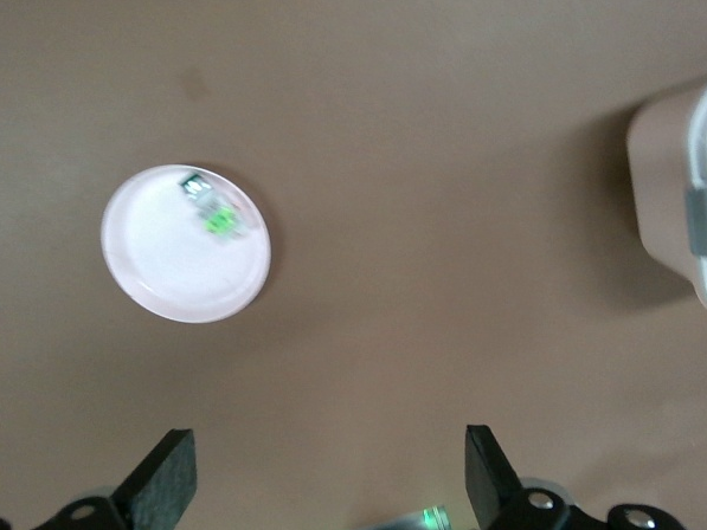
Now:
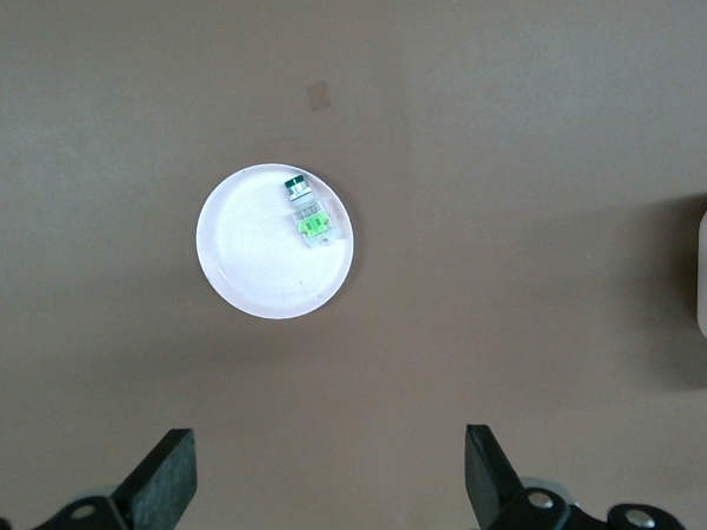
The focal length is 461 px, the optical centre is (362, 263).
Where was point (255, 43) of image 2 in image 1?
[111, 39]
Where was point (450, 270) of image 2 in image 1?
[375, 237]
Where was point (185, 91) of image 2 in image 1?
[53, 107]
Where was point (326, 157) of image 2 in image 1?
[218, 147]
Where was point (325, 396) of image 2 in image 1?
[279, 385]
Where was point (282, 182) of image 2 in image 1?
[178, 184]
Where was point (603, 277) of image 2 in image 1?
[536, 214]
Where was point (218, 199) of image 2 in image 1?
[119, 213]
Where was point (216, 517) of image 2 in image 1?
[205, 514]
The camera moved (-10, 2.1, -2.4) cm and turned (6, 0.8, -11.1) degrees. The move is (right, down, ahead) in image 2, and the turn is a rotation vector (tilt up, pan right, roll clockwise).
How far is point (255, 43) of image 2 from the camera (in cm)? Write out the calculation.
Match in image 1: (111, 39)
Lens distortion: small
With the camera's turn undone = (111, 39) rotated by (-6, -0.8, 11.1) degrees = (156, 52)
Parallax in x = 156 − 255 = -99 px
Pixels from centre = 156 − 362 = -206 px
Depth = (focal length × move right − pixels from centre × move ahead) ÷ parallax = (461 × (-10) − (-206) × (-2.4)) ÷ (-99) = (-4610 − 494.4) ÷ (-99) = -5104.4 ÷ (-99) = 51.6 cm
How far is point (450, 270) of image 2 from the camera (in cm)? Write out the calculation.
Match in image 1: (375, 237)
Lens distortion: small
With the camera's turn undone = (375, 237) rotated by (-6, -0.8, 11.1) degrees = (369, 287)
Parallax in x = 369 − 450 = -81 px
Pixels from centre = 369 − 362 = 7 px
Depth = (focal length × move right − pixels from centre × move ahead) ÷ parallax = (461 × (-10) − 7 × (-2.4)) ÷ (-81) = (-4610 − (-16.8)) ÷ (-81) = -4593.2 ÷ (-81) = 56.7 cm
